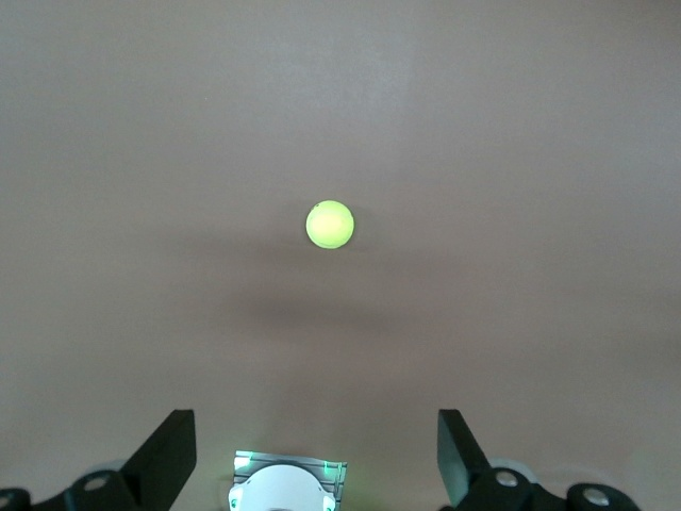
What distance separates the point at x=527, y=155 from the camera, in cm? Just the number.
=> 57.6
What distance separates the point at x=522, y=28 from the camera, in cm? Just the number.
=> 53.0
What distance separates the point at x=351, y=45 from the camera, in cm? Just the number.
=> 53.0
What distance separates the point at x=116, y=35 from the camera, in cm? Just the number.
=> 51.9
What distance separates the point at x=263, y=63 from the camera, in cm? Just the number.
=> 53.3
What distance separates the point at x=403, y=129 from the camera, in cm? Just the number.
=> 56.2
